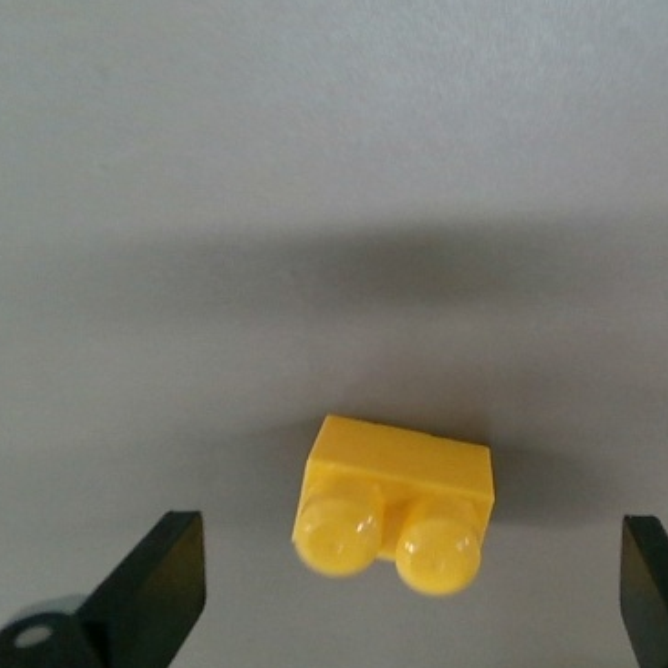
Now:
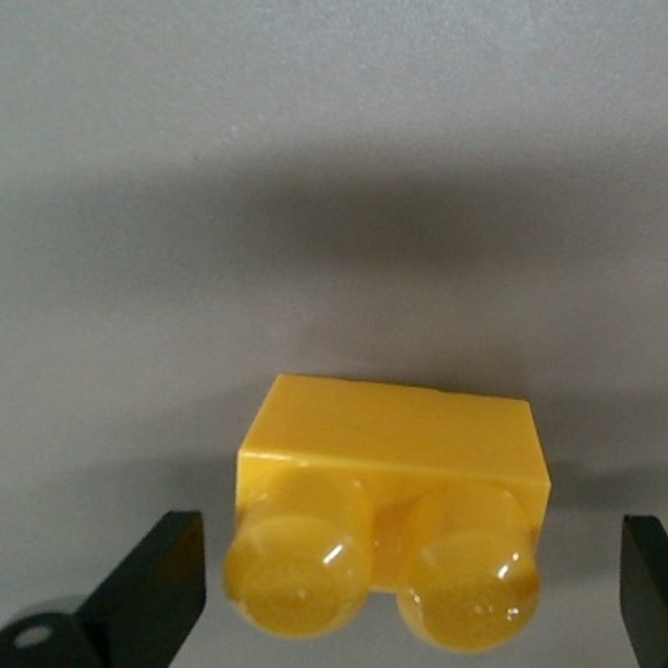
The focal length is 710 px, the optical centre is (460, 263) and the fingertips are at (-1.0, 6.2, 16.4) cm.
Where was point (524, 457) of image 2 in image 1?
[481, 481]
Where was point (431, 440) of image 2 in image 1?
[424, 466]
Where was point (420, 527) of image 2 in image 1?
[412, 518]
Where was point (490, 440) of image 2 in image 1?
[461, 469]
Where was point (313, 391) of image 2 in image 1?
[352, 425]
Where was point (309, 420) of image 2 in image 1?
[350, 445]
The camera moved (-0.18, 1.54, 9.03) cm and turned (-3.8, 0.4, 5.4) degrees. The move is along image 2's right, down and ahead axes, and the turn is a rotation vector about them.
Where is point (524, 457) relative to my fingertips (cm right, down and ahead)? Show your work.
Match in image 1: (481, 481)
Lens distortion: small
Corrected for the turn = (481, 481) rotated by (3.8, -0.4, -5.4) degrees = (494, 428)
Disparity in x = 494 - 524 = -30 px
Pixels from centre = 494 - 460 = 34 px
Depth = (focal length * move right - pixels from centre * move ahead) / disparity = (710 * (-0.18) - 34 * 9.03) / (-30) = (-127.8 - 307.02) / (-30) = -434.82 / (-30) = 14.5 cm
Right of the camera = (x - centre x) * depth / focal length = (524 - 460) * 14.5 / 710 = 1.3 cm
Down from the camera = (y - centre y) * depth / focal length = (457 - 263) * 14.5 / 710 = 4.0 cm
From the fingertips = (right, down, depth) - fingertips = (1.3, 4.0, 14.5) - (-1.0, 6.2, 16.4) = (2.3, -2.2, -1.9) cm
Would closing now pinch that exact spot? no
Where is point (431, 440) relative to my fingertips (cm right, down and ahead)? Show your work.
Match in image 1: (424, 466)
Lens distortion: small
Corrected for the turn = (424, 466) rotated by (3.8, -0.4, -5.4) degrees = (436, 419)
Disparity in y = 419 - 440 = -21 px
Pixels from centre = 419 - 263 = 156 px
Depth = (focal length * move down - pixels from centre * move ahead) / disparity = (710 * 1.54 - 156 * 9.03) / (-21) = (1093.4 - 1408.68) / (-21) = -315.28 / (-21) = 15.0 cm
Right of the camera = (x - centre x) * depth / focal length = (431 - 460) * 15.0 / 710 = -0.6 cm
Down from the camera = (y - centre y) * depth / focal length = (440 - 263) * 15.0 / 710 = 3.7 cm
From the fingertips = (right, down, depth) - fingertips = (-0.6, 3.7, 15.0) - (-1.0, 6.2, 16.4) = (0.4, -2.5, -1.4) cm
Would closing now pinch that exact spot? no
